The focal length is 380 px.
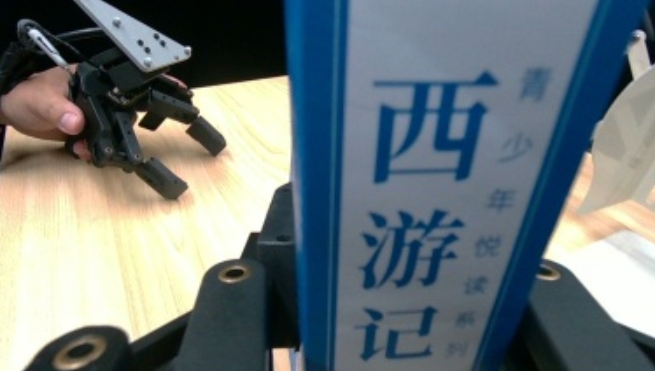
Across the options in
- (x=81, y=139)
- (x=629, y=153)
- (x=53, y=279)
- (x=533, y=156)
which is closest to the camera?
(x=533, y=156)

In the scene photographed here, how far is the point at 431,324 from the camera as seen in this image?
6.1 cm

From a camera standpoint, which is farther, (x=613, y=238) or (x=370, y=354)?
(x=613, y=238)

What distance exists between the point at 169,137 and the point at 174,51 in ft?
0.426

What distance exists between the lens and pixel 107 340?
0.190 feet

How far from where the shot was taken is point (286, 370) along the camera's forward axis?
223 millimetres

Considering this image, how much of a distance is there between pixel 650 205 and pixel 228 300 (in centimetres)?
41.1

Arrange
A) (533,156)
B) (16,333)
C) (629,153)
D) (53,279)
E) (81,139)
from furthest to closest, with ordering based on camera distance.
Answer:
(81,139) → (629,153) → (53,279) → (16,333) → (533,156)

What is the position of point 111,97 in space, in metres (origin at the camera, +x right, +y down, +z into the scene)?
(-0.180, -0.074, 0.318)

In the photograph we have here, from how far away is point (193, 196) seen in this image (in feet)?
1.138

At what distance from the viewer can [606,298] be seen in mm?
275

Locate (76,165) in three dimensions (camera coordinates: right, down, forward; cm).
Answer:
(-24.9, -2.0, 37.8)

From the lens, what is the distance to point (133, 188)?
0.353 meters

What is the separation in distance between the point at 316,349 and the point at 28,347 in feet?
0.804

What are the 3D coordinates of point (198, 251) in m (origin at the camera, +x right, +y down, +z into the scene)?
(-0.098, 0.050, 0.292)

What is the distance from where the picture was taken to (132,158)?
1.011ft

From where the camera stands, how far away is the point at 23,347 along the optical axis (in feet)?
0.734

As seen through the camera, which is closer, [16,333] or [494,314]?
[494,314]

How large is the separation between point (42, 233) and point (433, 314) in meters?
0.339

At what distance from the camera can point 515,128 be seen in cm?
4.5

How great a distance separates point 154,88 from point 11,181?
0.156m

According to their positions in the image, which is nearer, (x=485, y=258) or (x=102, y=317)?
(x=485, y=258)
